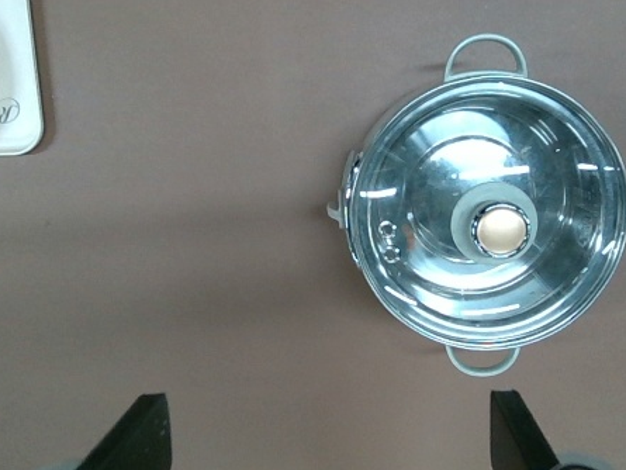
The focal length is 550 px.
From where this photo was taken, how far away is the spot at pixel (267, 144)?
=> 60.1 cm
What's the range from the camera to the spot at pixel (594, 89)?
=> 54.4 cm
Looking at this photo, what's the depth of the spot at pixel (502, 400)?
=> 14.0 cm
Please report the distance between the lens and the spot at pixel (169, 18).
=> 58.8 cm
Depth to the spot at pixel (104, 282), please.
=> 65.7 cm
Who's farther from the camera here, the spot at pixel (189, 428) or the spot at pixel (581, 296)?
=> the spot at pixel (189, 428)
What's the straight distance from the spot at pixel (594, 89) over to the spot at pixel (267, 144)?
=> 35.7 cm
